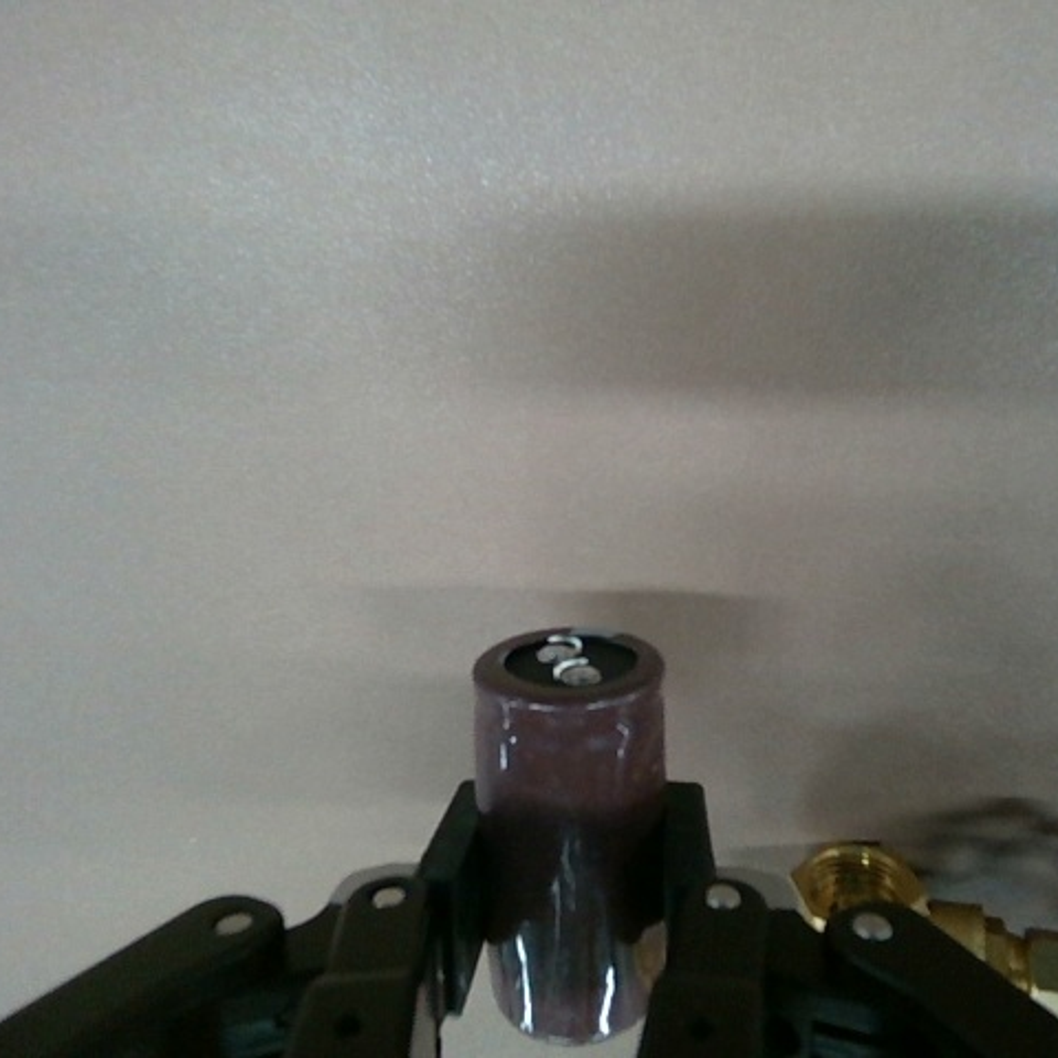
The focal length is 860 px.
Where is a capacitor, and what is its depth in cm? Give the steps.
Location: (567, 772)
Opposite edges: (486, 836), (656, 833)
Apparent span = sqrt((656 - 486)^2 + (836 - 833)^2) = 170 px
True span: about 2.7 cm
Depth = focal length * true span / apparent span = 860 * 2.7 / 170 = 13.7 cm
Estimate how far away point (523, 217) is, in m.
0.151
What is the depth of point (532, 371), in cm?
15.9
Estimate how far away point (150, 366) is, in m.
0.164
